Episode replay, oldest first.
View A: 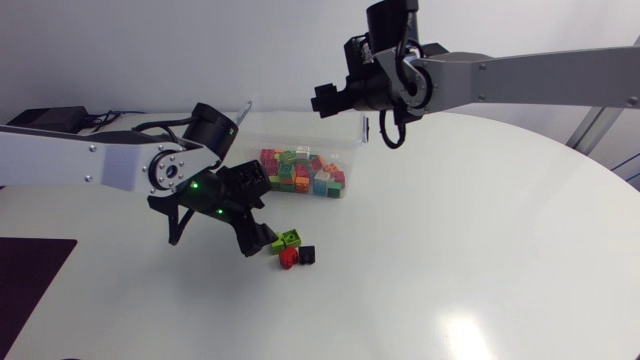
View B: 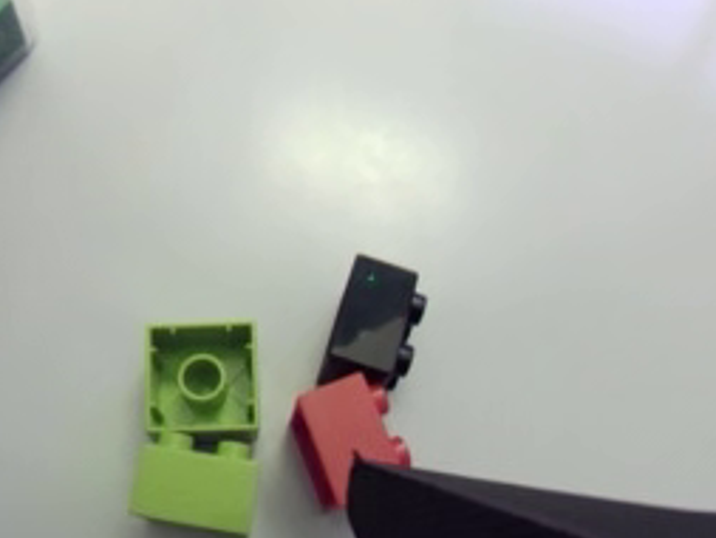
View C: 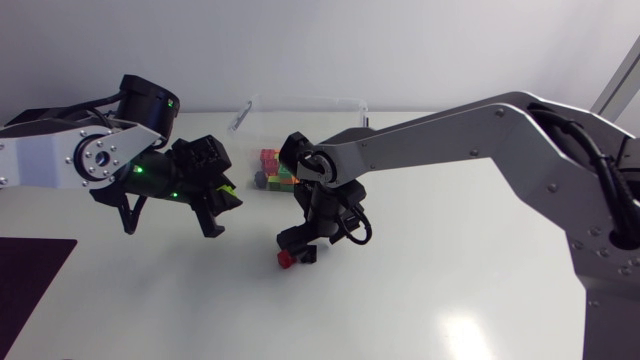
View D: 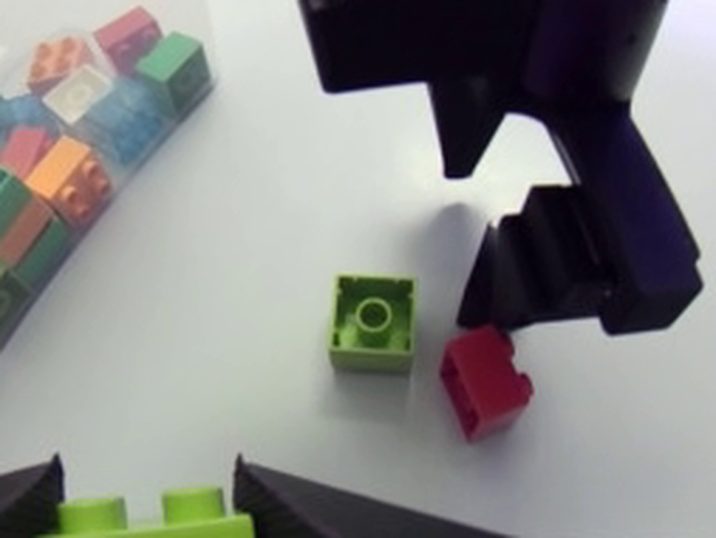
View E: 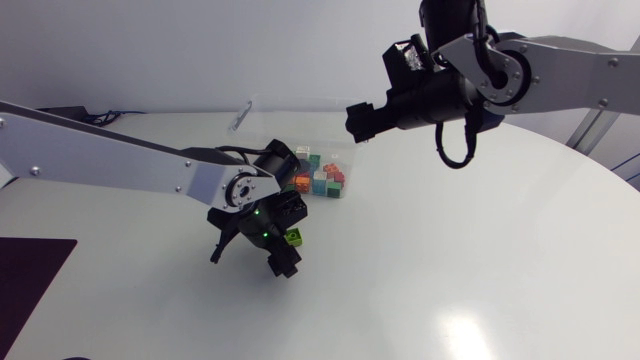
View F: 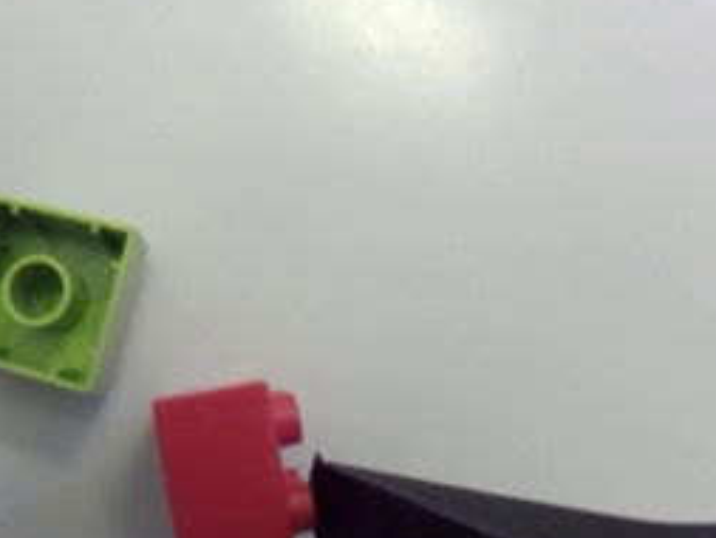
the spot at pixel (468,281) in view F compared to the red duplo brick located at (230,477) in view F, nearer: the red duplo brick located at (230,477) in view F
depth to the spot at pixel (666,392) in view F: 15 centimetres
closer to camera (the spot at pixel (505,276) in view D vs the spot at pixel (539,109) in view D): the spot at pixel (539,109) in view D
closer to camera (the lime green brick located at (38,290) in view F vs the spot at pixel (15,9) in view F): the lime green brick located at (38,290) in view F
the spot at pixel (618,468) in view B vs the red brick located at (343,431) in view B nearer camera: the red brick located at (343,431) in view B
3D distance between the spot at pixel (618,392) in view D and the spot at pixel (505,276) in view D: 9 centimetres
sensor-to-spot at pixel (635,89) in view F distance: 17 centimetres
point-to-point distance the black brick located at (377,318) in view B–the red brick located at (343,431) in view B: 3 centimetres
